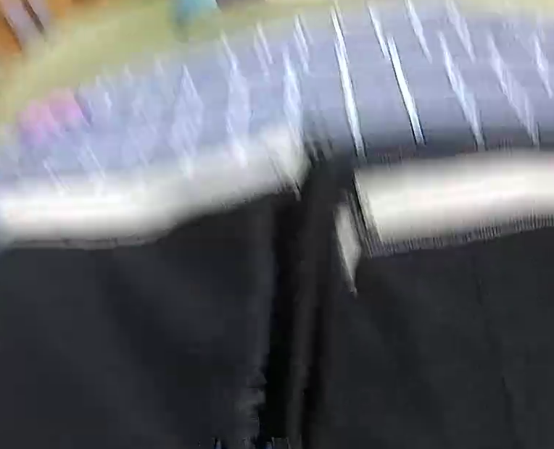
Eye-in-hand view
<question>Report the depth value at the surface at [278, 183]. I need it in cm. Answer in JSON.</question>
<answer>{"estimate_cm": 21.9}</answer>
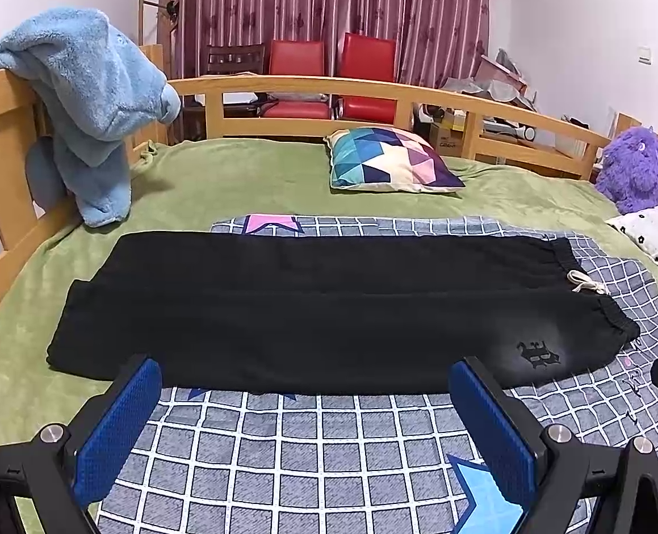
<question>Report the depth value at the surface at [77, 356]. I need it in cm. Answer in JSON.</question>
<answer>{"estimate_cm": 35.1}</answer>
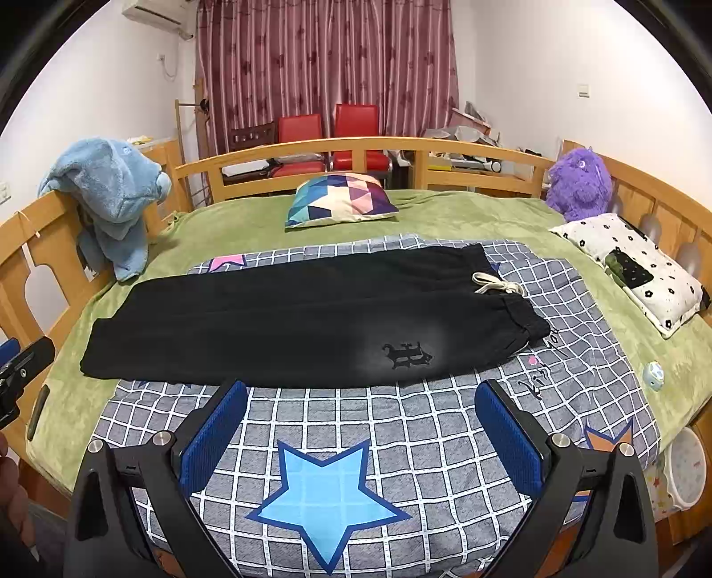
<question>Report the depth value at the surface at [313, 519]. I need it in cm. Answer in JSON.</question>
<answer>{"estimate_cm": 22.3}</answer>
